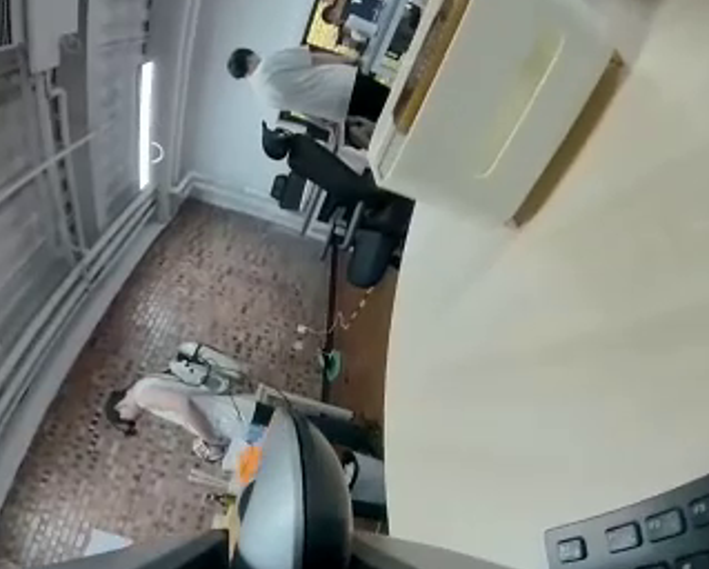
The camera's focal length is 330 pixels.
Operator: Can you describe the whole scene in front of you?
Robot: The view is turned on its side and shows a pale tabletop with a whitish box and part of a black keyboard, with a rounded grey and black object close to the camera. Behind the table is a room with a brick wall, a black office chair and two people in light-coloured tops. One of the people is near a lit screen.
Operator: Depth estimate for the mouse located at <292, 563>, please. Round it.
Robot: 6 cm
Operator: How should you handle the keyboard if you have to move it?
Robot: Grip it by its edges and keep it level, without pressing on the keys.
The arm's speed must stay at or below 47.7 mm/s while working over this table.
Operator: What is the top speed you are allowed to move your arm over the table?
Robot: My arm may move at up to 47.7 mm/s over the table.
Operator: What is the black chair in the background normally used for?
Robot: Sitting at a desk
